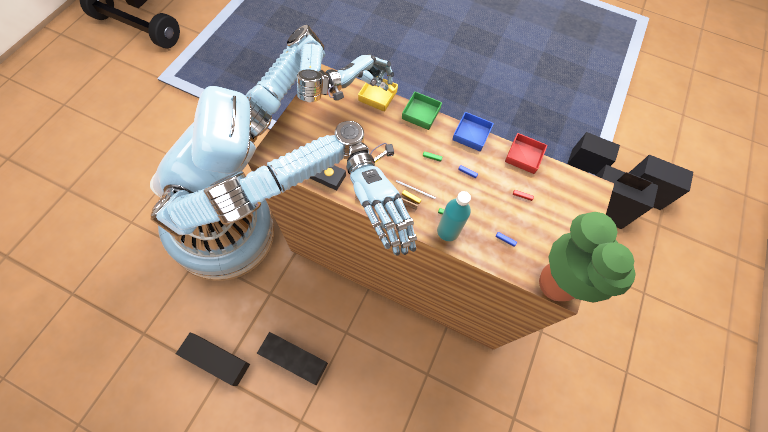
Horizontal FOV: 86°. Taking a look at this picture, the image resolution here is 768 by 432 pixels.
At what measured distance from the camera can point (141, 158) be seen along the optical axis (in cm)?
220.0

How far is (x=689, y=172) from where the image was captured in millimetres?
2036

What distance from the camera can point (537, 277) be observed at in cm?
115.6

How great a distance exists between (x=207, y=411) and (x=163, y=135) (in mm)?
1445

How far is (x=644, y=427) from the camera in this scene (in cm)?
175.7

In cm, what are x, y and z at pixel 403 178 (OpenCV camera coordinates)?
(6.0, -11.5, 127.0)

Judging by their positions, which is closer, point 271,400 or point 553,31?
point 271,400

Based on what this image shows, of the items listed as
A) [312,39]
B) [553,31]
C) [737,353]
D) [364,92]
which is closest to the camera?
[312,39]

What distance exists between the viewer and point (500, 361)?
6.053ft

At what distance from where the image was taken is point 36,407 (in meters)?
1.699

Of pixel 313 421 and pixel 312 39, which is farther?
pixel 313 421

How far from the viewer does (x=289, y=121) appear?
134.1 centimetres

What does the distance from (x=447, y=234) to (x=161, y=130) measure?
1874 millimetres

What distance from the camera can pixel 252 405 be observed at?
68.25 inches

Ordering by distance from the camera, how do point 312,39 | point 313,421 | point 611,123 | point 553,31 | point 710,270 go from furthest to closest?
point 553,31 → point 611,123 → point 710,270 → point 313,421 → point 312,39

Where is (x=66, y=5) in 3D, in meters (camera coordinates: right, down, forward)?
(-2.008, -1.331, 2.620)

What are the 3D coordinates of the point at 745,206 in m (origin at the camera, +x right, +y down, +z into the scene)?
(1.939, -0.051, 2.223)

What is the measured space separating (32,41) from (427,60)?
2.393 m

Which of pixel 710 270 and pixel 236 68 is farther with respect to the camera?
pixel 236 68

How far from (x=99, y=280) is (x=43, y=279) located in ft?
0.832

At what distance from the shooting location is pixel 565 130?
236.2 centimetres

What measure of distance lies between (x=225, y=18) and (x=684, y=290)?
9.846 feet

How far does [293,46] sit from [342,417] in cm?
144.3
